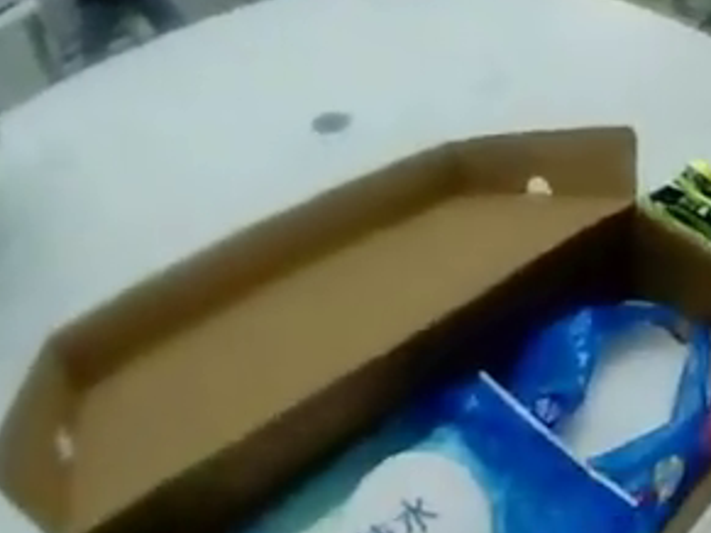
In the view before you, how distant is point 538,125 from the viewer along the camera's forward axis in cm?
45.7

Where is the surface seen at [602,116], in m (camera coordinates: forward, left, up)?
(0.464, -0.243, 0.158)

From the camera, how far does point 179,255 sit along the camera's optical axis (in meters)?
0.38

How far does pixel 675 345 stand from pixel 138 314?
11.57 inches

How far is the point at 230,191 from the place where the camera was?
1.420 ft

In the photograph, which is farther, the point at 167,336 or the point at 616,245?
the point at 167,336

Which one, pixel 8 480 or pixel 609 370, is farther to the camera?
pixel 609 370

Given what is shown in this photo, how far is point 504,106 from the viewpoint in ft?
1.60

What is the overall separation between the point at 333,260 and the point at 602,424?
188mm

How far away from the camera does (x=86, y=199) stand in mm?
469

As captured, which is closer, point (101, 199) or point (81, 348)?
point (81, 348)

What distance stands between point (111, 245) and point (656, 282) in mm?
401

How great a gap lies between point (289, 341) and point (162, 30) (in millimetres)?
2830

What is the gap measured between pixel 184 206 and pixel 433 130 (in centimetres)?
23.2

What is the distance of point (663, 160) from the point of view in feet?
1.32

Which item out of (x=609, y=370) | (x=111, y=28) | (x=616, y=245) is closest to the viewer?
(x=609, y=370)

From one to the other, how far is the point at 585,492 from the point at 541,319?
0.275ft

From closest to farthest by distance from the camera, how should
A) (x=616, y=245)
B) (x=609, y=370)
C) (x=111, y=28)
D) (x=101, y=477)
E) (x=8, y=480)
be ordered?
(x=8, y=480)
(x=101, y=477)
(x=609, y=370)
(x=616, y=245)
(x=111, y=28)

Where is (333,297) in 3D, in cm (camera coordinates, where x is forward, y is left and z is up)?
(26.2, 1.1, -1.5)

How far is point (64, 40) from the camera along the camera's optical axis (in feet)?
7.80

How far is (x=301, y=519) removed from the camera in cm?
18.5

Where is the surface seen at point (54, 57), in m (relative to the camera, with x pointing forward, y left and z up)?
(2.404, 1.714, 1.218)

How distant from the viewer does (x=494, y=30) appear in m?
0.66
